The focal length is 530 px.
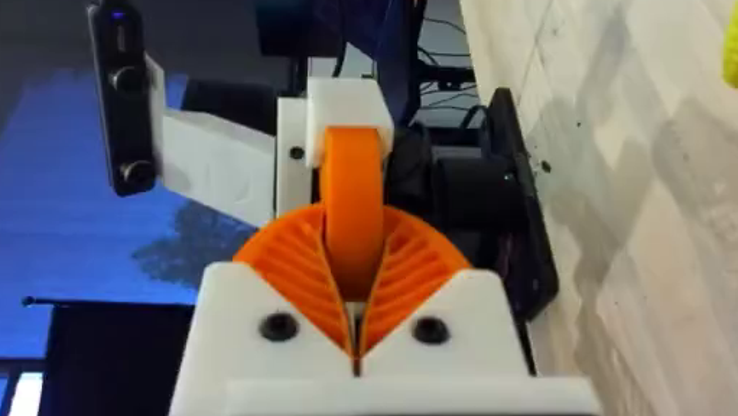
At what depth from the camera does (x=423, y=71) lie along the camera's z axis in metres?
1.08

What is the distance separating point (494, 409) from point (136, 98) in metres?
0.28

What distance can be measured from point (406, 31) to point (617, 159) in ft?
2.14

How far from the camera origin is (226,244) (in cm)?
247.2

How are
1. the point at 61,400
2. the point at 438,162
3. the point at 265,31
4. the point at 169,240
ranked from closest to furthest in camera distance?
the point at 438,162 < the point at 61,400 < the point at 265,31 < the point at 169,240

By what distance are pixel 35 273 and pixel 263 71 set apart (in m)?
1.51

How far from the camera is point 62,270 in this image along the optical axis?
7.675 feet

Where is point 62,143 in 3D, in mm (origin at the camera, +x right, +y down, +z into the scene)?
(-1560, -327, 2603)

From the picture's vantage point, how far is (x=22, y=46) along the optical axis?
9.308ft

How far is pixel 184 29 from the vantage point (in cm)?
301.7

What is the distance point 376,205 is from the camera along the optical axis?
0.17 metres

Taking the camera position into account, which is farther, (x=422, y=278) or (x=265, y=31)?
(x=265, y=31)

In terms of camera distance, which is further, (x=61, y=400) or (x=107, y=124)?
(x=61, y=400)

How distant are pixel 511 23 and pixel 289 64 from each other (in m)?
2.20

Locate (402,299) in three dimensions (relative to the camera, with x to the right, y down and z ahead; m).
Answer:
(0.010, 0.027, 0.159)

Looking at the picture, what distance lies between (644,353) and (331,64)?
7.848ft

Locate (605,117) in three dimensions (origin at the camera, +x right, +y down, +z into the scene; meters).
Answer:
(0.141, -0.054, 0.321)

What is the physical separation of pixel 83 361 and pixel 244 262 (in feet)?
5.01

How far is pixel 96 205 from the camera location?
2487mm

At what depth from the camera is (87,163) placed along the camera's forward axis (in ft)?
8.44

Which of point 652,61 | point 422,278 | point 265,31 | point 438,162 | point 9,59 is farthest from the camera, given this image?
point 9,59

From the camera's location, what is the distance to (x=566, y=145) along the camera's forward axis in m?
0.37
